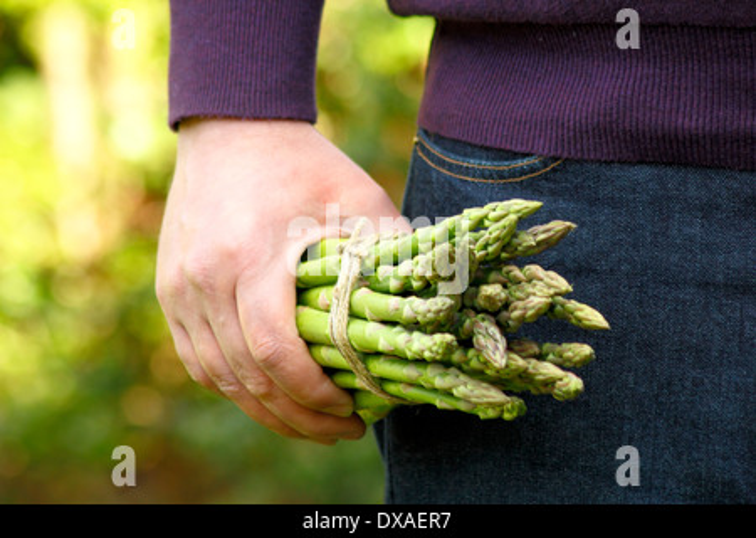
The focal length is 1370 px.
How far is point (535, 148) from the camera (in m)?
0.584
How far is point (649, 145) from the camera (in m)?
0.559
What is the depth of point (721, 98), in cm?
54.6
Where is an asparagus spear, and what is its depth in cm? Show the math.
Location: (415, 241)
Edges: (296, 281), (540, 202)
Size in the image = √((540 − 296)² + (281 − 202)²) = 256 px
Actual size ≈ 10.5 cm
Depth = focal length × actual size ÷ size in the image = 1370 × 10.5 ÷ 256 = 56.2 cm
